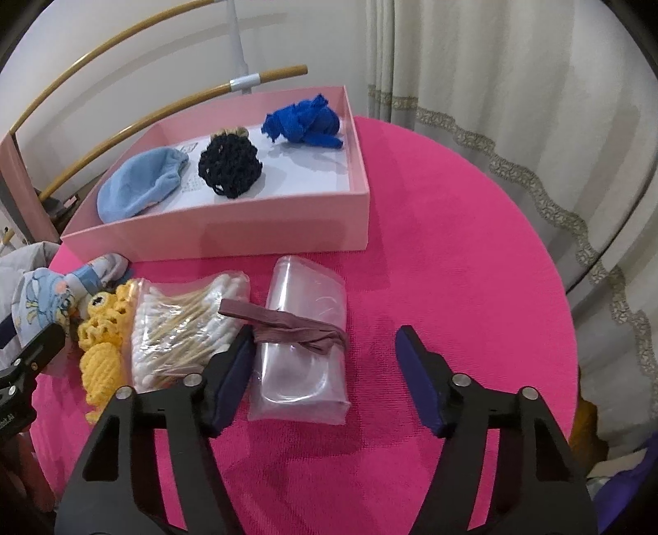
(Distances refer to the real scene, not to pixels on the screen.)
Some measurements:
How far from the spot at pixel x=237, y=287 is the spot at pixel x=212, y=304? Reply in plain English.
About 0.6 in.
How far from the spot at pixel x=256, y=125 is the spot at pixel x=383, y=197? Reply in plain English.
About 7.9 in.
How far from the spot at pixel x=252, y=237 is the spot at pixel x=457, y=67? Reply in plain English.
About 38.6 in.
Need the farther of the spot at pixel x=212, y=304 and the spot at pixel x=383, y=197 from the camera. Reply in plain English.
The spot at pixel x=383, y=197 is the more distant one.
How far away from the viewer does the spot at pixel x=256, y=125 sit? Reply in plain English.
10.6 in or so.
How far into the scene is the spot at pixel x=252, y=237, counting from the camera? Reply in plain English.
It's about 5.3 in away.
